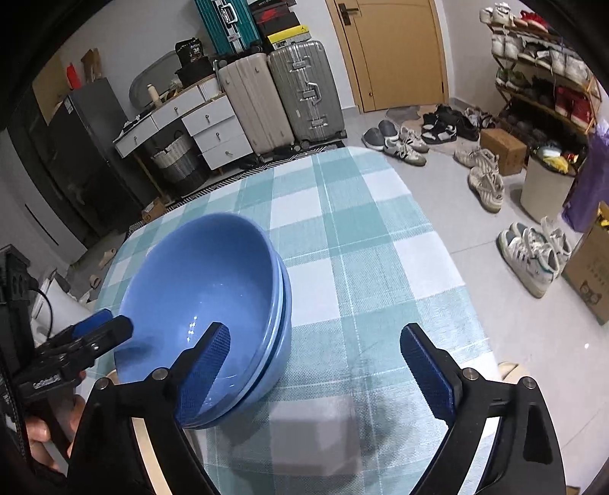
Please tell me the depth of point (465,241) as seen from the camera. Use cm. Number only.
79.9
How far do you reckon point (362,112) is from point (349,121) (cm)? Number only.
26.1
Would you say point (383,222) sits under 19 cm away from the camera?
No
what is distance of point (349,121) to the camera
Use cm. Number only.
179.8
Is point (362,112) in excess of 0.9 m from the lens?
Yes
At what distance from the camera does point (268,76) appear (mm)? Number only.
1152
